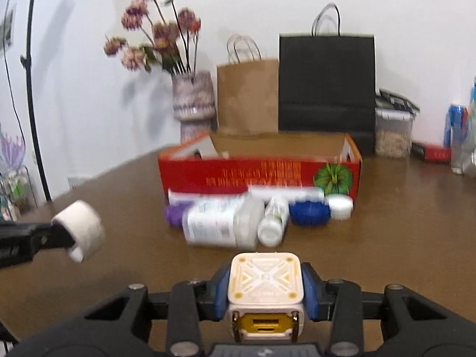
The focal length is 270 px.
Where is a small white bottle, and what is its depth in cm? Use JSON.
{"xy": [272, 227], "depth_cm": 30.3}
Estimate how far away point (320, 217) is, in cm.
33.8
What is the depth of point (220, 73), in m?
0.773
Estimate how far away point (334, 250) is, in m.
0.297
